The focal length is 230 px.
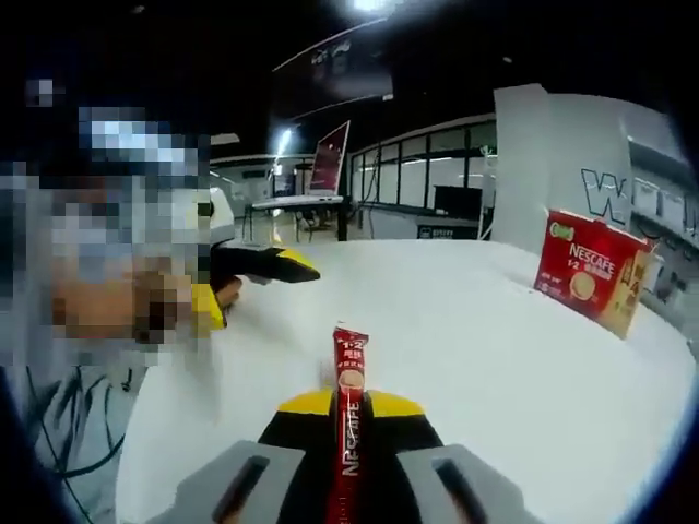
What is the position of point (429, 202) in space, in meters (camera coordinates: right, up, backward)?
(1.600, 1.619, -4.278)

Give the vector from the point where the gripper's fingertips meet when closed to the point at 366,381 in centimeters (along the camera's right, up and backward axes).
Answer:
(0.2, -2.6, -5.0)

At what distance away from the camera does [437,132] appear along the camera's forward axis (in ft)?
11.774

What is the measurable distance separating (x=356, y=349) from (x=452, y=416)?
0.091 m

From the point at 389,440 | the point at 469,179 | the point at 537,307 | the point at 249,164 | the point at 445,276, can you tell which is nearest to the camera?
the point at 389,440

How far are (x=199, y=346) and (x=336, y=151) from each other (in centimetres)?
66.3

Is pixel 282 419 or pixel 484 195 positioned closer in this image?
pixel 282 419

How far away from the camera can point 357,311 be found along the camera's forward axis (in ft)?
0.953

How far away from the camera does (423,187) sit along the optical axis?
4345 mm

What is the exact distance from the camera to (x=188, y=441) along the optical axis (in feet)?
0.323

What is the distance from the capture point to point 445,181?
3749mm

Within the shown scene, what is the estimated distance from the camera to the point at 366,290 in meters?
0.352

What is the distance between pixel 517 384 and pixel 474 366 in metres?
0.049

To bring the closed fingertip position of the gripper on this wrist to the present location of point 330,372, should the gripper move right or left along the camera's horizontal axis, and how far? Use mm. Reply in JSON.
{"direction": "left", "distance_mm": 28}

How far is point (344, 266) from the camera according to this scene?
45.7 centimetres

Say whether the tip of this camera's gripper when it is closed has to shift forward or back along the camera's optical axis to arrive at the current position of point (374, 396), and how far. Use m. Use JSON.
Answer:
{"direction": "back", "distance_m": 0.025}

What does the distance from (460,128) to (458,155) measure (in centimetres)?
54.5

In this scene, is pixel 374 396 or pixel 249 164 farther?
pixel 249 164

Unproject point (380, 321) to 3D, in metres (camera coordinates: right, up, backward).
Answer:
(0.035, -0.046, -0.268)

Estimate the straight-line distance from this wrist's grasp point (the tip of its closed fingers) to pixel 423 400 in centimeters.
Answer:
6.4

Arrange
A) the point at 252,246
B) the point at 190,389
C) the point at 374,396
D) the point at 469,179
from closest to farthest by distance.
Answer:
1. the point at 374,396
2. the point at 190,389
3. the point at 252,246
4. the point at 469,179

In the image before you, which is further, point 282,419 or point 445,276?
point 445,276

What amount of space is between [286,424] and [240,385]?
11.5cm

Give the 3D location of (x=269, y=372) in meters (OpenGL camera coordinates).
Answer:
(-0.070, -0.077, -0.179)

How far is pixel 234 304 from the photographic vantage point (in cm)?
29.1

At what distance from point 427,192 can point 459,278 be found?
445.9 centimetres

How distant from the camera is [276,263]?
21.4cm
